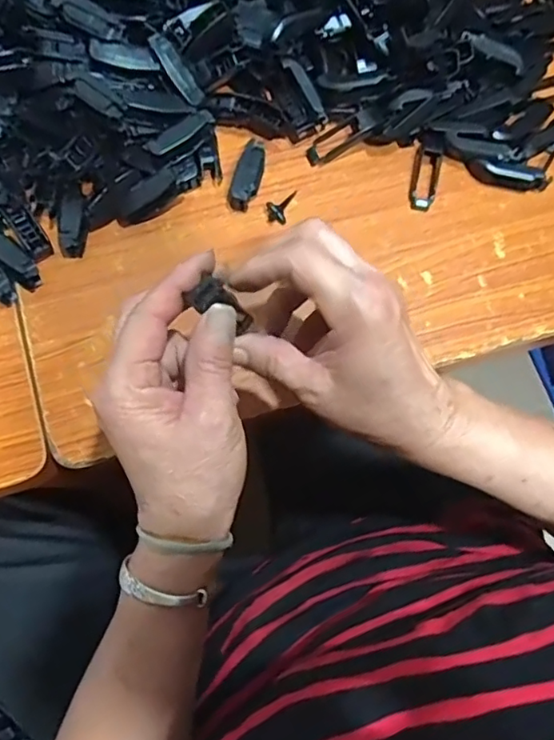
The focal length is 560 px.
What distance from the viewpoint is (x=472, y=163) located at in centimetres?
42.7

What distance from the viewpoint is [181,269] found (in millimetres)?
277

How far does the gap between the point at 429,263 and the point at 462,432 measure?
0.517 ft

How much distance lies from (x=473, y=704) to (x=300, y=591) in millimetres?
161

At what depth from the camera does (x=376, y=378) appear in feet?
0.917

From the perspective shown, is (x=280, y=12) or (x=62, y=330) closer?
(x=62, y=330)

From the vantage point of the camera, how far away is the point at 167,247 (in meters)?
0.408

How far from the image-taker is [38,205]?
395 millimetres

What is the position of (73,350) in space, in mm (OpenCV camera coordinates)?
(-139, -12, 381)

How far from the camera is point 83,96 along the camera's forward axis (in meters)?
0.388

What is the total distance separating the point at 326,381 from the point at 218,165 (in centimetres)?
21.5

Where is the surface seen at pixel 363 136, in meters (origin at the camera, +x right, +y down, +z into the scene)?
(0.061, -0.166, 0.426)

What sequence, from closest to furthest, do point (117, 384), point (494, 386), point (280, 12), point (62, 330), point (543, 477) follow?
point (117, 384) → point (543, 477) → point (62, 330) → point (280, 12) → point (494, 386)

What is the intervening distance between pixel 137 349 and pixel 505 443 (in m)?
0.195

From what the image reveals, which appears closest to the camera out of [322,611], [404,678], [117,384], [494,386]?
[404,678]

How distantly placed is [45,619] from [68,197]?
0.327 m

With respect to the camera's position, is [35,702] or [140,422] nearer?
[140,422]

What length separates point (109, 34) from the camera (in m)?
0.388

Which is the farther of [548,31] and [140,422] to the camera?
[548,31]

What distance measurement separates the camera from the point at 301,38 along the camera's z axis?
1.414 feet

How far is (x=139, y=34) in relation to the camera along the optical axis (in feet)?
1.331

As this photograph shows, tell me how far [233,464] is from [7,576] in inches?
11.80

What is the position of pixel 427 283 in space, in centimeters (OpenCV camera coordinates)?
(10.4, -5.9, 40.5)
